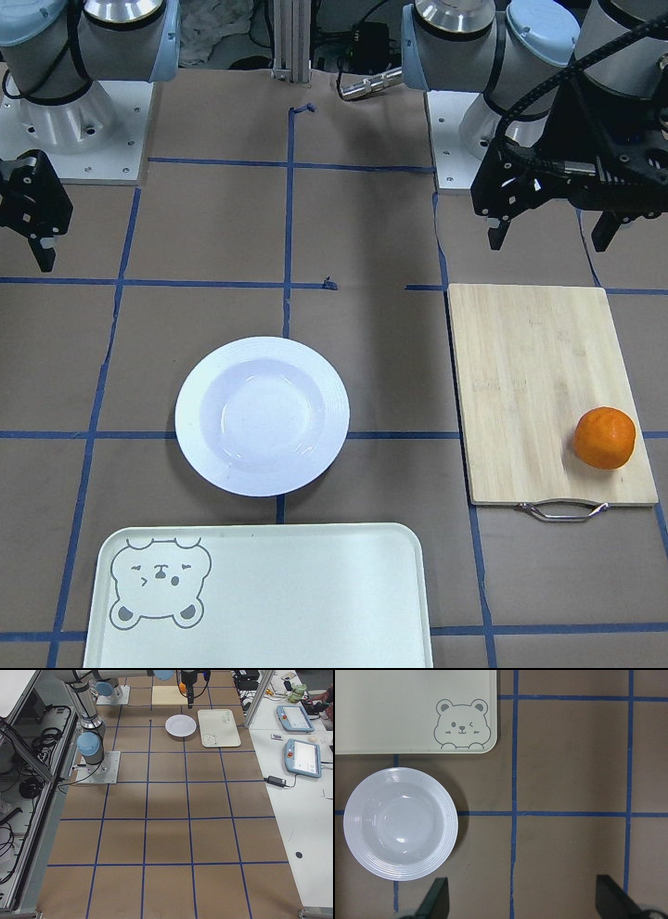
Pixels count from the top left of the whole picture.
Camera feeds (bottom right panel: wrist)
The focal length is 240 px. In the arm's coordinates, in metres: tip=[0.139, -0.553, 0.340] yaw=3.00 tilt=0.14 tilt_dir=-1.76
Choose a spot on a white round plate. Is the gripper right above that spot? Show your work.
White round plate: pixel (400, 824)
Spot straight below the gripper: (508, 826)
Error right in the image ≈ -0.223 m
Error up in the image ≈ 0.010 m
Image right, in the arm's axes = (cos(yaw), sin(yaw)) = (cos(3.00), sin(3.00)) = (-0.990, 0.141)
Image up, in the arm's axes = (-sin(yaw), cos(yaw)) = (-0.141, -0.990)
Move = error right × image right + error up × image up = -0.223 × (-0.990, 0.141) + 0.010 × (-0.141, -0.990) = (0.219, -0.041) m
Target = tip + move = (0.139, -0.553) + (0.219, -0.041) = (0.358, -0.594) m
Length of the move = √(0.219² + (-0.041)²) = 0.223 m
Lined up (within 0.02 m)? 0.223 ≥ 0.02, so no
